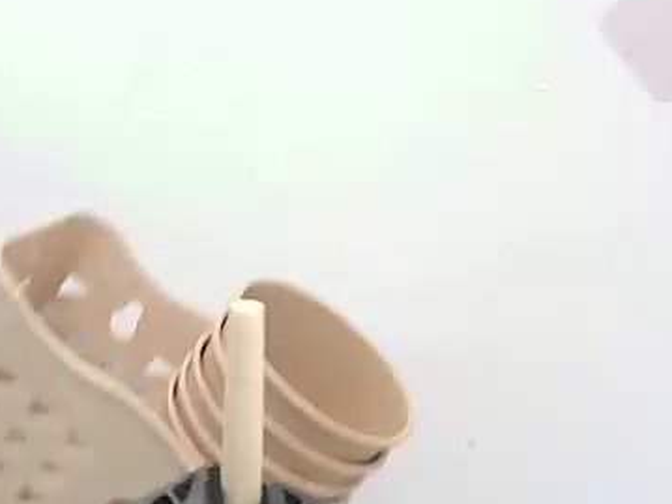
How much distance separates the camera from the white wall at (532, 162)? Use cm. approximately 47 centimeters
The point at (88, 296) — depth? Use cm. approximately 35 centimeters
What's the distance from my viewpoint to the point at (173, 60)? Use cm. approximately 49 centimeters
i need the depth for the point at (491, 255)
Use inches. approximately 19 inches
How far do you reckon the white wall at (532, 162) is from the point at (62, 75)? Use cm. approximately 28 centimeters
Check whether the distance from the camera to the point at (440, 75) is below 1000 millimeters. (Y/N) Y
